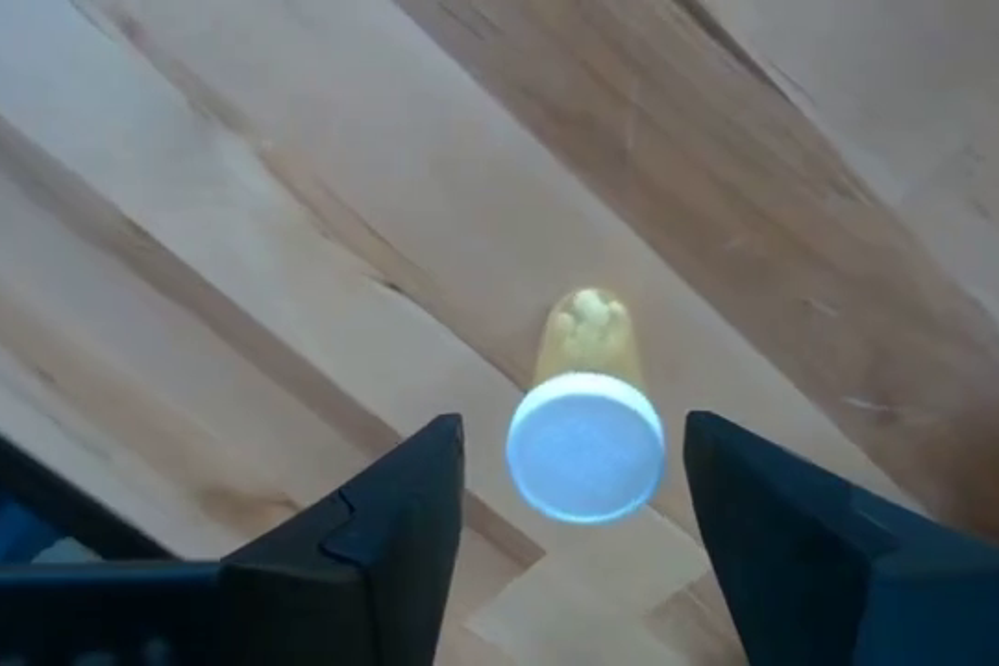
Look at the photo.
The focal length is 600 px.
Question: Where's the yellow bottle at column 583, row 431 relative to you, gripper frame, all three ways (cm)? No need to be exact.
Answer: left by 0 cm, up by 1 cm, back by 1 cm

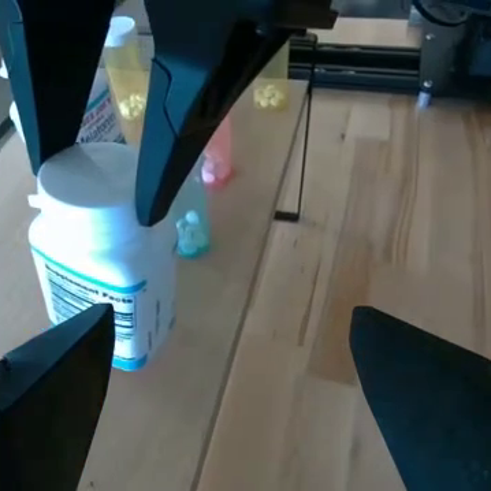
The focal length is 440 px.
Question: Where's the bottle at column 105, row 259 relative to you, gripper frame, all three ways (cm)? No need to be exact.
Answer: left by 4 cm, up by 1 cm, forward by 3 cm

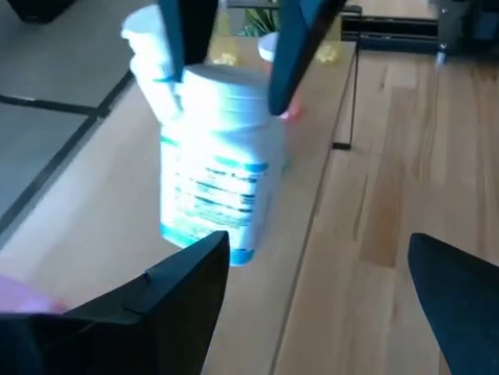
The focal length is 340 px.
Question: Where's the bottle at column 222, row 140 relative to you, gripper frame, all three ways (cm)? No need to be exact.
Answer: left by 4 cm, up by 3 cm, forward by 3 cm

